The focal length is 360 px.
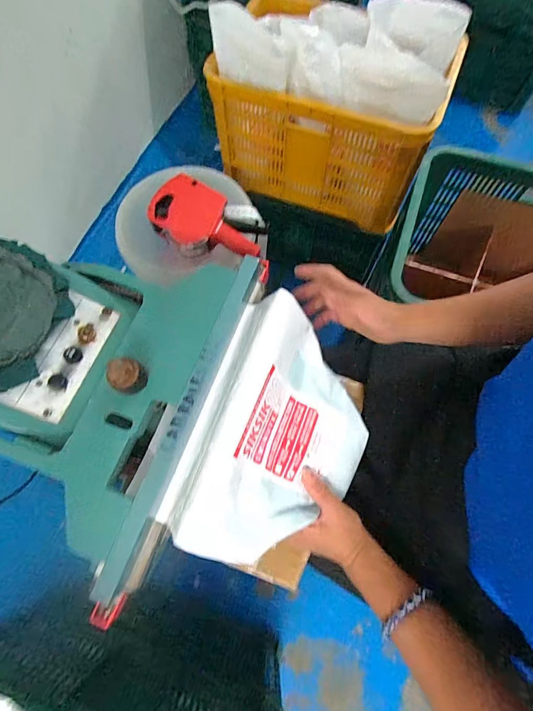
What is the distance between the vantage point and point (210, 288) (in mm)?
400

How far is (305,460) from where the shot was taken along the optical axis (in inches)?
14.65

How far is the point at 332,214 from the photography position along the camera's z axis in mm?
951

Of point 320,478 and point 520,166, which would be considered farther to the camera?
point 520,166

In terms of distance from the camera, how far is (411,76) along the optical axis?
69.1cm

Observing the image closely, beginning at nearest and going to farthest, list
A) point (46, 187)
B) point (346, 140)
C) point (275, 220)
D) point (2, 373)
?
point (2, 373), point (346, 140), point (275, 220), point (46, 187)

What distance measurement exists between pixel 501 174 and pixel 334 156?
1.135ft

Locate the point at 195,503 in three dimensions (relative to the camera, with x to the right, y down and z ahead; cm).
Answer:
(-5.9, 12.4, 29.6)

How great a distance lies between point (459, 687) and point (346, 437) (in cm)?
22.1

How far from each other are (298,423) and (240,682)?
1.791 ft

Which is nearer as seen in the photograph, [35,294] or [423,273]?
[35,294]

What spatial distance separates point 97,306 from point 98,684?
0.508 meters

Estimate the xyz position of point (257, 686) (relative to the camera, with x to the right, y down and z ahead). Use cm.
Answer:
(-1.5, 58.0, 62.5)

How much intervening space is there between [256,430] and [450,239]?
2.518 ft

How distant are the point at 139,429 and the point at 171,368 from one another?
0.218 ft

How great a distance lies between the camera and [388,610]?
0.334 metres

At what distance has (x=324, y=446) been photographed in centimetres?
38.3

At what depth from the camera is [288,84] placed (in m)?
0.758

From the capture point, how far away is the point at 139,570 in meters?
0.338

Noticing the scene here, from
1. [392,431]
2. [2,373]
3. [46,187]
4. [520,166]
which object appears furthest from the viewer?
[46,187]

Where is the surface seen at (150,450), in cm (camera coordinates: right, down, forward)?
(-12.1, 9.8, 36.9)

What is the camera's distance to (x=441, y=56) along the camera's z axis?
31.01 inches

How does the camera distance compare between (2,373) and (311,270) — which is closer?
(2,373)
